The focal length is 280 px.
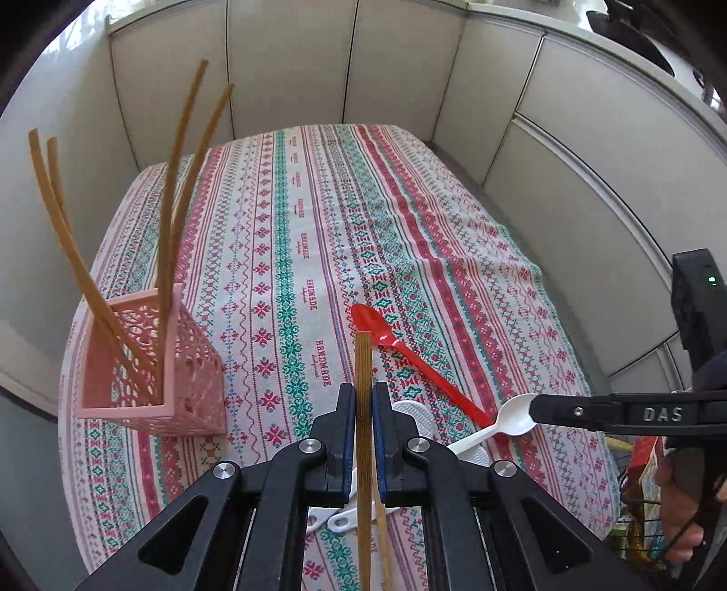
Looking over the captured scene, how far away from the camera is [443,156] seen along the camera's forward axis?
98.0cm

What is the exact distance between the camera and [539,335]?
274mm

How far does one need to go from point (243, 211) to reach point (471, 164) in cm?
86.3

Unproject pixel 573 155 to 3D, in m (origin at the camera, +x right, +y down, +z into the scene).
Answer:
(0.517, -0.407, 0.461)

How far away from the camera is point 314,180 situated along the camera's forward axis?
14.37 inches

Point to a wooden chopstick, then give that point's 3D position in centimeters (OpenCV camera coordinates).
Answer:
(364, 409), at (0.0, 3.9, 11.6)

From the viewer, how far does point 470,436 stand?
0.203 meters

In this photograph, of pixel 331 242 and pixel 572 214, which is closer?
pixel 331 242

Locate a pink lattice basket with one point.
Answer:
(155, 364)

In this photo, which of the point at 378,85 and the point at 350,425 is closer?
the point at 350,425

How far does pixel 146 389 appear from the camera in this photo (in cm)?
15.5

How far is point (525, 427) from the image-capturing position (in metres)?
0.209

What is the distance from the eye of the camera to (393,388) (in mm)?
229

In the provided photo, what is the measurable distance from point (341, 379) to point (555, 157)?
761 millimetres

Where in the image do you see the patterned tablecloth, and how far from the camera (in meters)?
(296, 218), 0.322 meters

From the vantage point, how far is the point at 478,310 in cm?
27.8

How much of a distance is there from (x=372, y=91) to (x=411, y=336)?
0.969 meters

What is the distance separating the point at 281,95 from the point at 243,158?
56.4 cm

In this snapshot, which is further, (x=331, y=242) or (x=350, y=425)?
(x=331, y=242)

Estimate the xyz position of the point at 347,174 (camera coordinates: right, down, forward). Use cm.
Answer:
(-2.6, -21.7, 38.1)
